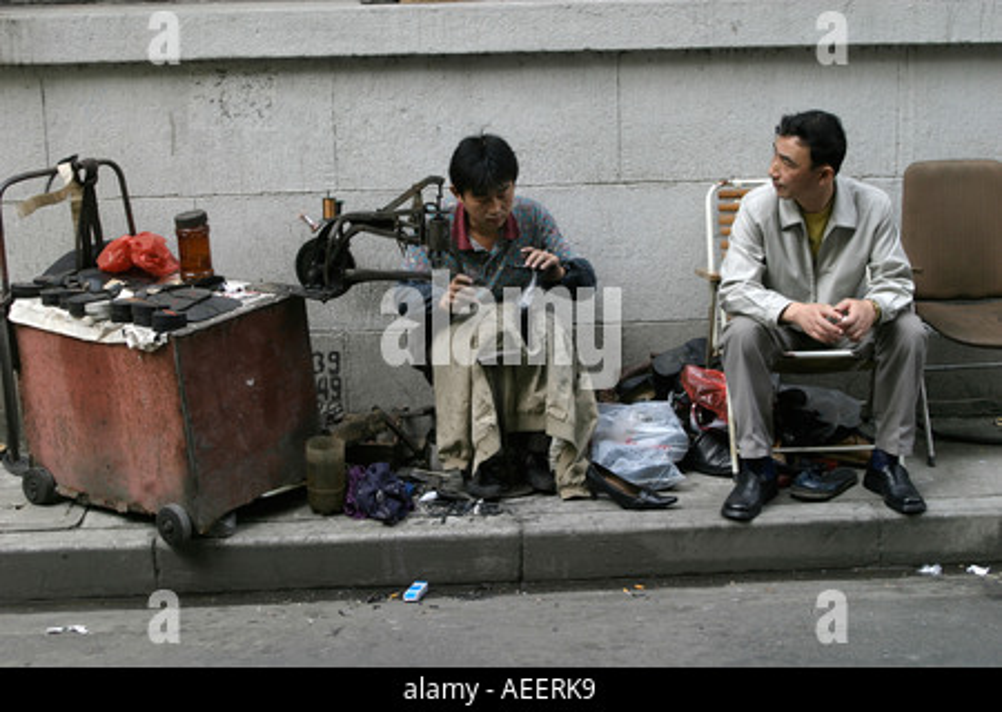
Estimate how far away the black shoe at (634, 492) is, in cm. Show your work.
Opposite edges: (586, 471), (672, 507)
Real size parallel to the image plane: about 38.2 cm
Size in pixels = sqrt((672 - 586)^2 + (507 - 471)^2) = 93 px
Focal length: about 1210 px
Depth = focal length * real size / size in pixels = 1210 * 38.2 / 93 = 497.0 cm
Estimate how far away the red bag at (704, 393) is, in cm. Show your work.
Opposite edges: (716, 369), (716, 418)
Real size parallel to the image plane: about 22.3 cm
Size in pixels = 418 - 369 = 49 px
Depth = focal length * real size / size in pixels = 1210 * 22.3 / 49 = 550.7 cm
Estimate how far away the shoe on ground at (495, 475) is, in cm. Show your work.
Opposite edges: (467, 487), (532, 487)
Real size parallel to the image plane: about 27.4 cm
Size in pixels = 532 - 467 = 65 px
Depth = focal length * real size / size in pixels = 1210 * 27.4 / 65 = 510.1 cm
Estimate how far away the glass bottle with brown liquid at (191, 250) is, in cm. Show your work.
Opposite edges: (189, 210), (198, 282)
Real size parallel to the image plane: about 31.4 cm
Size in pixels = sqrt((198 - 189)^2 + (282 - 210)^2) = 73 px
Depth = focal length * real size / size in pixels = 1210 * 31.4 / 73 = 520.5 cm
